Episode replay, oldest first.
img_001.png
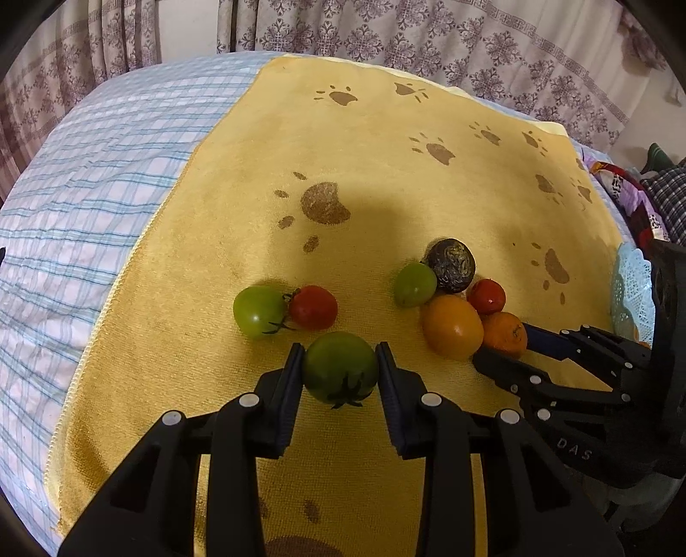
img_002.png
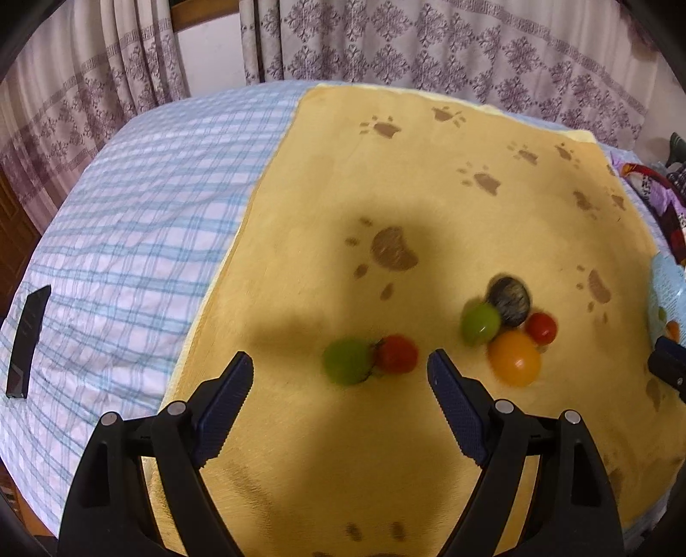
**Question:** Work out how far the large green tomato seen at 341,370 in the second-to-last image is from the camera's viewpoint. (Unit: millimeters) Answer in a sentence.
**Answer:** Its depth is about 102 millimeters.

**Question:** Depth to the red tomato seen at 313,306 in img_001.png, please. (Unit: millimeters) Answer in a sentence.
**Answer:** Its depth is about 141 millimeters.

